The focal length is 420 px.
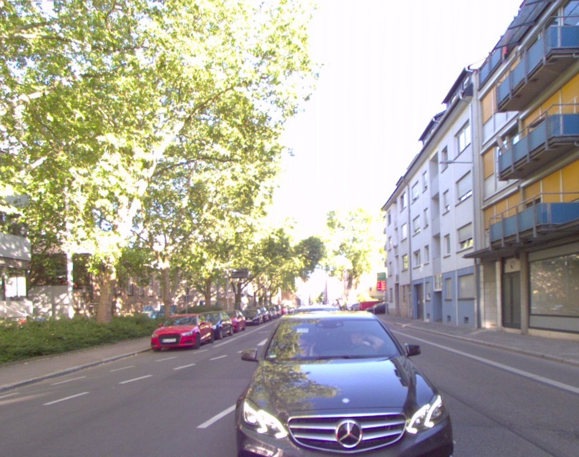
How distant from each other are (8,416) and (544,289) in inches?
698

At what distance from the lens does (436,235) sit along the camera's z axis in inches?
1157

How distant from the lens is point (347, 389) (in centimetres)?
361

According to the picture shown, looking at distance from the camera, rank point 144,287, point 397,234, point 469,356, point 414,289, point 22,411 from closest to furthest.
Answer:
point 22,411 < point 469,356 < point 414,289 < point 397,234 < point 144,287

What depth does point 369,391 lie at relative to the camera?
136 inches

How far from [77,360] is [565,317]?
60.5 feet

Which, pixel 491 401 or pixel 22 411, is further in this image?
pixel 22 411

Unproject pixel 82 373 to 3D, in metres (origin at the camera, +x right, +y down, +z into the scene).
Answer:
(-5.91, 4.21, 11.72)

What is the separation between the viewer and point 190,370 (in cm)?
1106

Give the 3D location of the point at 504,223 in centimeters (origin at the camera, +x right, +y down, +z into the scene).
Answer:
(811, -14, 1549)

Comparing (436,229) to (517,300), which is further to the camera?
(436,229)

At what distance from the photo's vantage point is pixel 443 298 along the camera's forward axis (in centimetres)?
2681

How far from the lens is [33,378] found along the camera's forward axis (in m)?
10.5

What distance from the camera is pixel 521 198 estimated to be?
56.5ft

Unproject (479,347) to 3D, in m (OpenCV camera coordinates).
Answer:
(7.17, 4.43, 14.68)

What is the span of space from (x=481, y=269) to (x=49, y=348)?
19276mm

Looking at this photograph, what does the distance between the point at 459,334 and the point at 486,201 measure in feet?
22.1

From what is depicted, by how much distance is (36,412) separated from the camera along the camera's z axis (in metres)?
7.02

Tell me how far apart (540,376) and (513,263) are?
1020 centimetres

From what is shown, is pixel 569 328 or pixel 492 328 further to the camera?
pixel 492 328

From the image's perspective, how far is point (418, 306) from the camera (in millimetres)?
34933

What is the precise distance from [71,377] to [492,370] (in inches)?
435

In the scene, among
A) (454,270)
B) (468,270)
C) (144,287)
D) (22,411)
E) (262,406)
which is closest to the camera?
(262,406)
